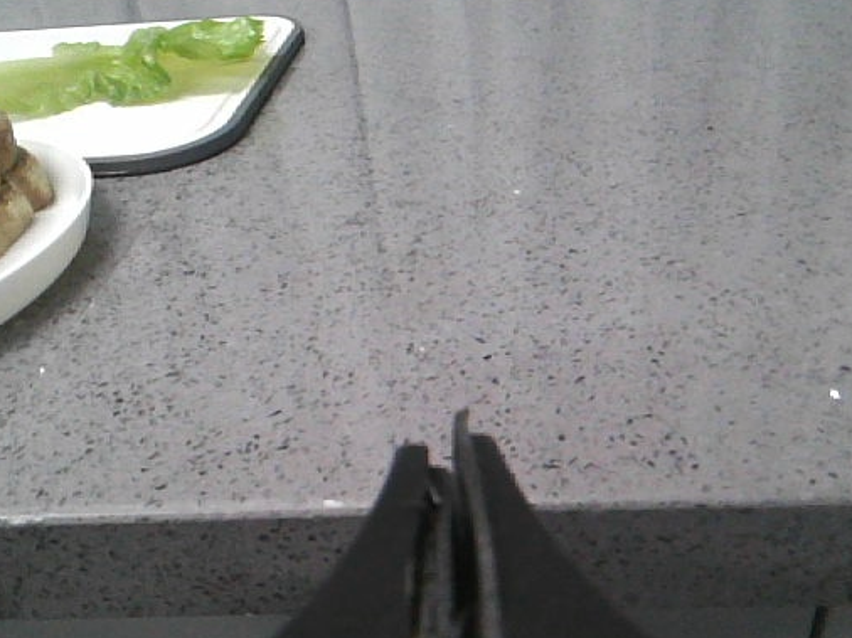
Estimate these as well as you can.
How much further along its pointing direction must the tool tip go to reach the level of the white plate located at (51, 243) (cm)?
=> 16.3
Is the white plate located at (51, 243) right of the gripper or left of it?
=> left
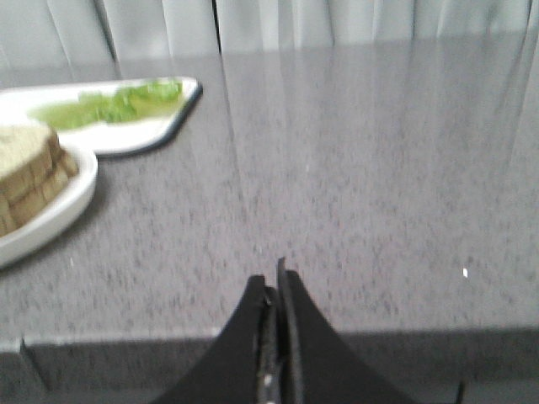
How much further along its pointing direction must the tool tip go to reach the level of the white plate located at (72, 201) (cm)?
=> 15.6
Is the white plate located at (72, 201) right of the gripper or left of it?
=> left
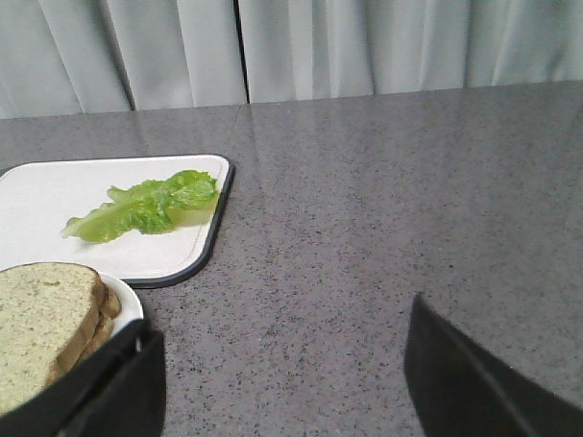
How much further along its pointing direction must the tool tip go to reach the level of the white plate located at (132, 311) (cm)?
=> 23.1
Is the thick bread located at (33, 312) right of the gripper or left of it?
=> left
